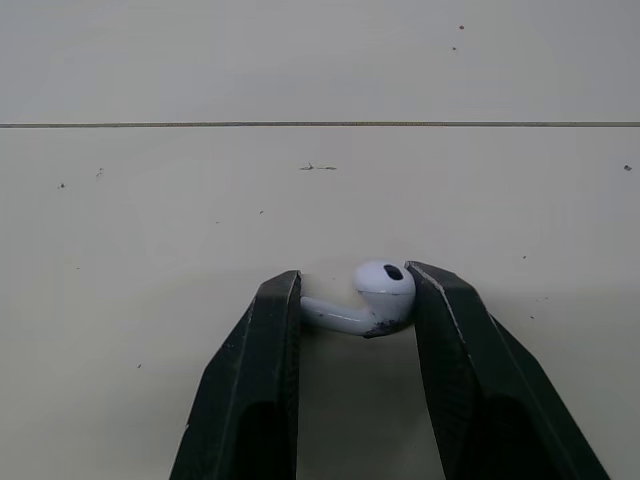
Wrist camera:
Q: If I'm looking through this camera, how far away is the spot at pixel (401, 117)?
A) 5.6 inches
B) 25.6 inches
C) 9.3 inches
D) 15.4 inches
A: A) 5.6 inches
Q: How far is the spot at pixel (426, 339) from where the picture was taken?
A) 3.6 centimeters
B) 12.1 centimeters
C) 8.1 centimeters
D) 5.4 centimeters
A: C) 8.1 centimeters
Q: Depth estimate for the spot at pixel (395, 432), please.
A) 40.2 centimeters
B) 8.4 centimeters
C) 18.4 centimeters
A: B) 8.4 centimeters
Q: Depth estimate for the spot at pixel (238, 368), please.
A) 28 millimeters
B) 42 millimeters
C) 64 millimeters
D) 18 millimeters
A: C) 64 millimeters
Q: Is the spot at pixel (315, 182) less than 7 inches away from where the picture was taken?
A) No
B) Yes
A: B) Yes
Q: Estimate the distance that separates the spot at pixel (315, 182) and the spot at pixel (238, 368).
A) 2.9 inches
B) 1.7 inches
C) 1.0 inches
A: A) 2.9 inches
